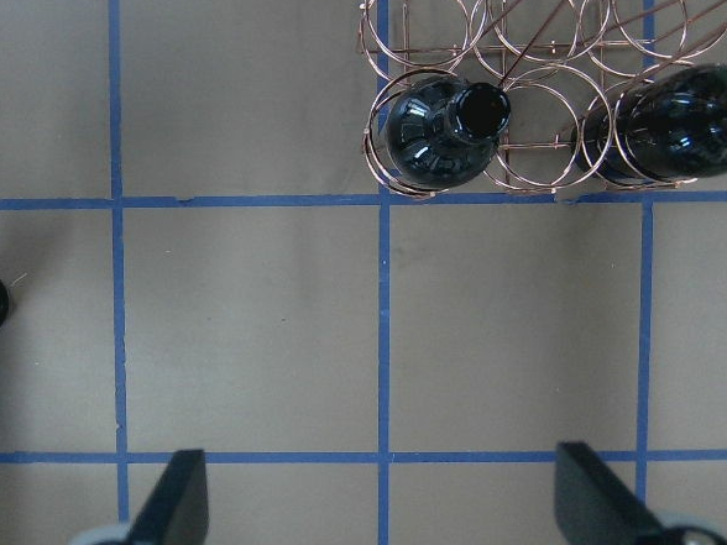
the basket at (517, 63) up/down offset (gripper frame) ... up 0.188 m
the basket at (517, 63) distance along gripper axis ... 0.360 m
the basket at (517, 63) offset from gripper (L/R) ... right 0.148 m
